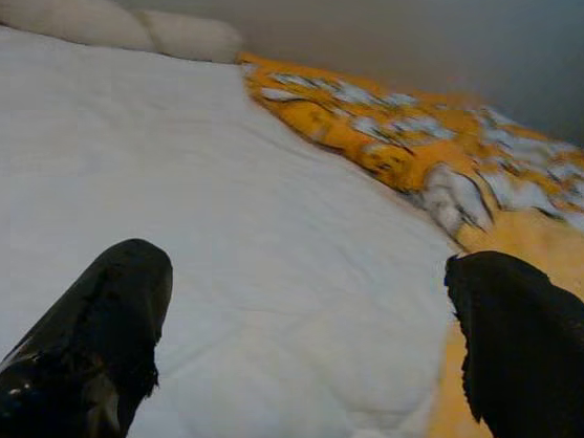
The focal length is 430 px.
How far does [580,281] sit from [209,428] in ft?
1.315

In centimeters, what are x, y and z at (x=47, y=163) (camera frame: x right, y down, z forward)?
(-31.3, -7.0, 53.2)

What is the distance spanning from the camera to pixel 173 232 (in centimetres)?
46.5

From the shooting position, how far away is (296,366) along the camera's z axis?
0.351 m

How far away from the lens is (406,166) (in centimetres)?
65.8

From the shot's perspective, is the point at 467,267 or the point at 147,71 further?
the point at 147,71

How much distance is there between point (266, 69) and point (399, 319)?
37.53 inches

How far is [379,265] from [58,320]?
1.466 ft

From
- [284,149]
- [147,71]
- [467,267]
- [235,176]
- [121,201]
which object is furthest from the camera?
[147,71]

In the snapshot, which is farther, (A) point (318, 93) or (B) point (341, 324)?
(A) point (318, 93)

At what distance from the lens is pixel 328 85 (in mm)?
1209

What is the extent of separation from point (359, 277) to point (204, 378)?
20.7 centimetres

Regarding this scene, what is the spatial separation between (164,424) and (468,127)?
1.011m

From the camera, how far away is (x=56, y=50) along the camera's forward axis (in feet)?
3.244

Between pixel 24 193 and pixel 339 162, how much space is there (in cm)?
47.2

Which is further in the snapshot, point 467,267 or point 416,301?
point 416,301

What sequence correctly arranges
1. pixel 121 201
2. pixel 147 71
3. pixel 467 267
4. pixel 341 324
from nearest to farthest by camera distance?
pixel 467 267
pixel 341 324
pixel 121 201
pixel 147 71

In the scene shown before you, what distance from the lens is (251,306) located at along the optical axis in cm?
39.2

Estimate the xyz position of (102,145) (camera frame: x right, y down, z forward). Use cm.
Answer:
(-27.7, -10.8, 60.9)

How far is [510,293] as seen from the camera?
0.079m

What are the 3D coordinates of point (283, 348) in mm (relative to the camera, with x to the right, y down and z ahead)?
(-7, 110, 360)

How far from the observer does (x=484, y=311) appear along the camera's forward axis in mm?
85

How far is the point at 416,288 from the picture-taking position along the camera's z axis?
464 millimetres
